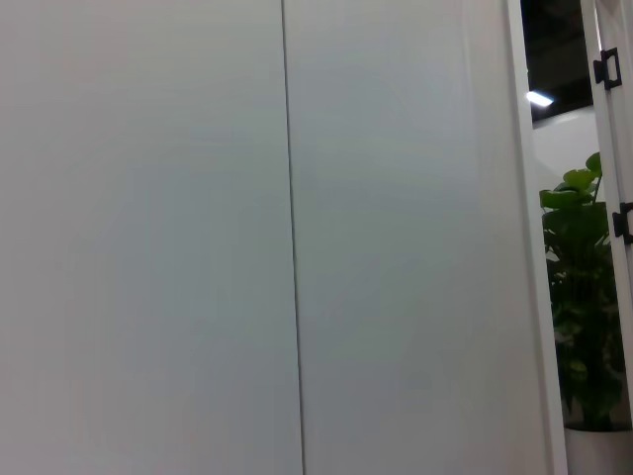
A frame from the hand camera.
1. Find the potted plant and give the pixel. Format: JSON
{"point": [584, 317]}
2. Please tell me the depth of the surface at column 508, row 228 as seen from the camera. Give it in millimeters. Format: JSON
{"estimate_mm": 1127}
